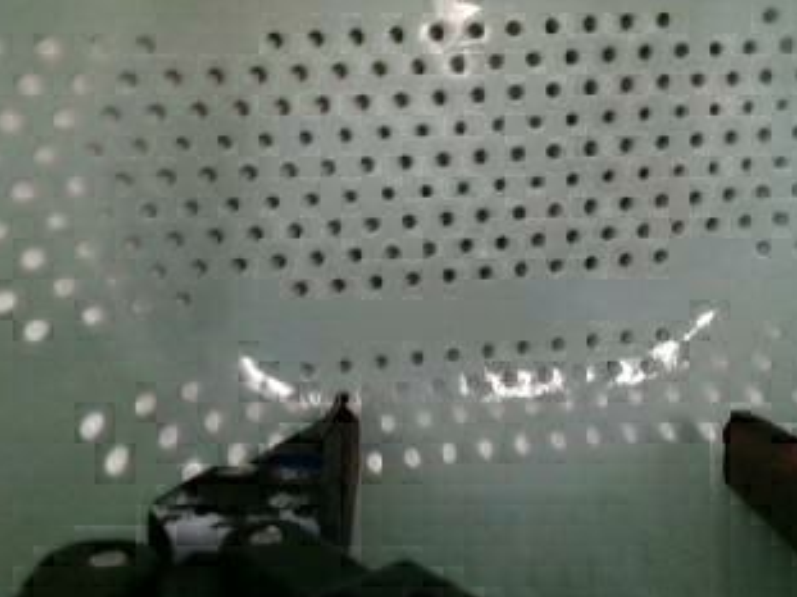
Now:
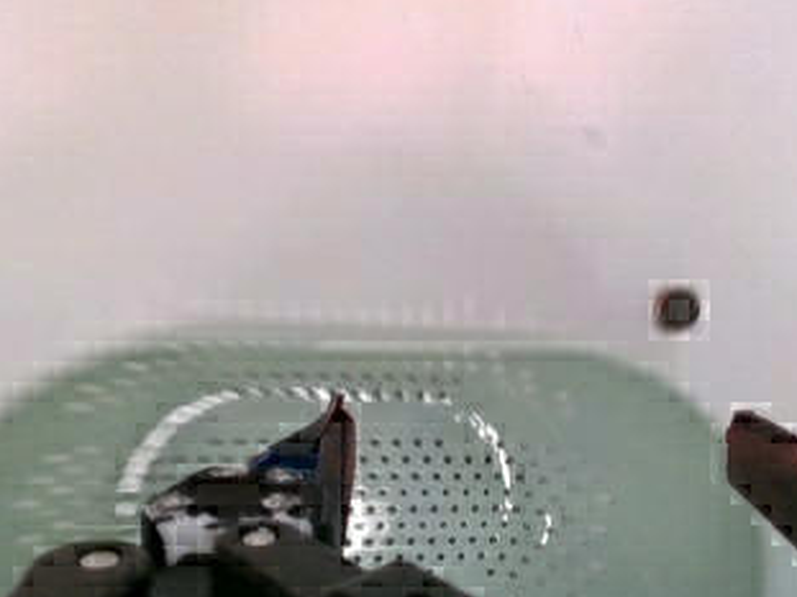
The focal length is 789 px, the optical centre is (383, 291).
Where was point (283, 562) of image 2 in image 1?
on the gripper
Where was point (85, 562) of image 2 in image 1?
on the gripper
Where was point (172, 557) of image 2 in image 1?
on the gripper
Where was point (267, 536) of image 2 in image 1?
on the gripper
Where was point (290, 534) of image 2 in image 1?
on the gripper
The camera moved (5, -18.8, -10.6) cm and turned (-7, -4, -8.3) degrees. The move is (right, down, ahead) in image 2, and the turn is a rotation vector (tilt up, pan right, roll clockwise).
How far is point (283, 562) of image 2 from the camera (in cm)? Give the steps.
Match in image 1: it moves with the camera, so can't triangulate
Estimated depth ≈ 9.8 cm
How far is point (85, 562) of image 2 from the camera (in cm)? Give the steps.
Match in image 1: it moves with the camera, so can't triangulate
Estimated depth ≈ 9.7 cm
